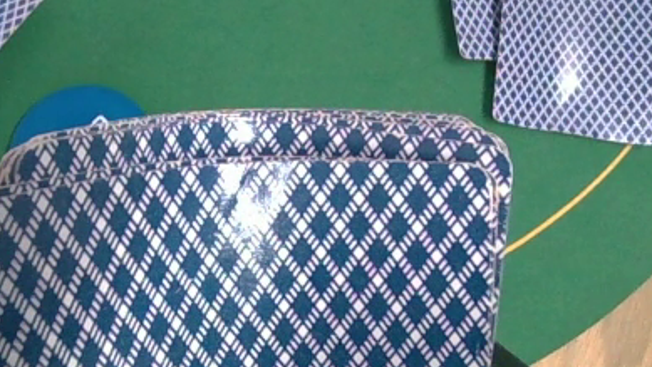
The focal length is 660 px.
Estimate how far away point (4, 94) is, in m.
0.221
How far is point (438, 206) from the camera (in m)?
0.070
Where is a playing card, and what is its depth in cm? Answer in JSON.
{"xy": [582, 0], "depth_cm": 24.1}
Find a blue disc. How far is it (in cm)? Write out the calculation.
Location: (76, 106)
Opposite edges: (18, 123), (125, 96)
Apparent size = sqrt((125 - 18)**2 + (123 - 96)**2) = 110 px
Real size ~ 3.6 cm
Depth = focal length * real size / apparent size = 660 * 3.6 / 110 = 21.6 cm
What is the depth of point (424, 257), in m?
0.070
